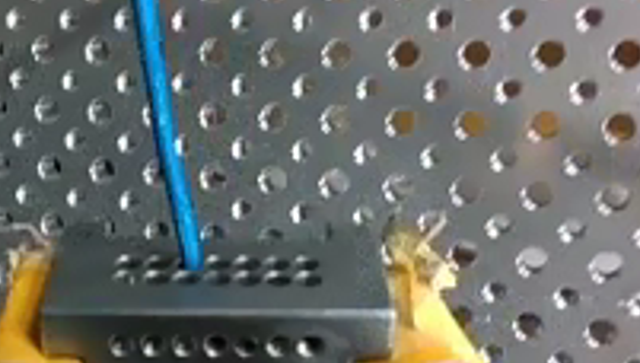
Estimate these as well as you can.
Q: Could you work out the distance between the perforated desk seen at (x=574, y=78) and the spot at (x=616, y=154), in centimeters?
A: 2.4 centimeters or so.
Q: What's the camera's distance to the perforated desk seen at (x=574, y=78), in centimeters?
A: The camera is 27.7 centimeters from the perforated desk seen at (x=574, y=78).
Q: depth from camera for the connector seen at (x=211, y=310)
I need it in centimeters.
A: 11.6 centimeters, roughly.
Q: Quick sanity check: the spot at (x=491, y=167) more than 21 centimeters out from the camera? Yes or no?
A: Yes.
